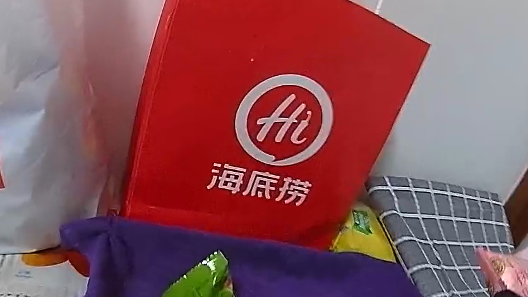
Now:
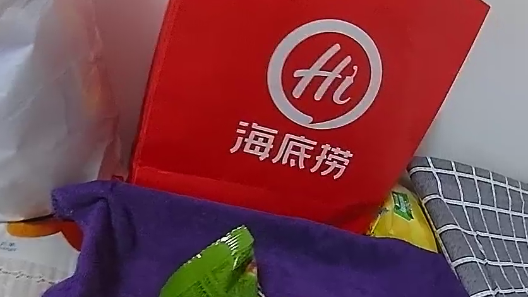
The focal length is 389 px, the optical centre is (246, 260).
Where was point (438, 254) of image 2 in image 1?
[395, 263]
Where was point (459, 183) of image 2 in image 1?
[416, 198]
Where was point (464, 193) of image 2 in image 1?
[421, 206]
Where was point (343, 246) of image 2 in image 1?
[307, 261]
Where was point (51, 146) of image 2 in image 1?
[59, 190]
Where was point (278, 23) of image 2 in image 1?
[242, 80]
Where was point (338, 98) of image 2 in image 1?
[296, 139]
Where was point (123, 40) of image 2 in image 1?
[111, 89]
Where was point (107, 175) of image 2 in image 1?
[104, 210]
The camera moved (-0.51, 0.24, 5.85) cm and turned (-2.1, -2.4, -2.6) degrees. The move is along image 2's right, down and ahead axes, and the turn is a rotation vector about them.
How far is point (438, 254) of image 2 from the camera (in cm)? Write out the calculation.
Match in image 1: (395, 263)
Lens distortion: too large to triangulate
Estimated depth ≈ 36.7 cm
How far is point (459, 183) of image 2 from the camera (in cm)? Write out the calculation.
Match in image 1: (416, 198)
Lens distortion: too large to triangulate
Estimated depth ≈ 41.9 cm
